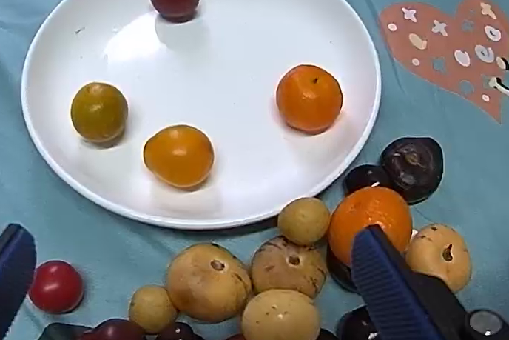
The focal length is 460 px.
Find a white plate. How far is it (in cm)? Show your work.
Position in the image: (214, 71)
Endpoints: (21, 88), (380, 88)
Apparent size = 380 − 21 = 359 px
Physical size ≈ 24.9 cm
Depth = focal length × physical size / apparent size = 460 × 24.9 / 359 = 31.9 cm
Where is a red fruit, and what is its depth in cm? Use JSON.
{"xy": [58, 288], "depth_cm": 23.1}
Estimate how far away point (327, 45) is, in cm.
34.5
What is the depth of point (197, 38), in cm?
36.2
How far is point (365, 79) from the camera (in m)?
0.305
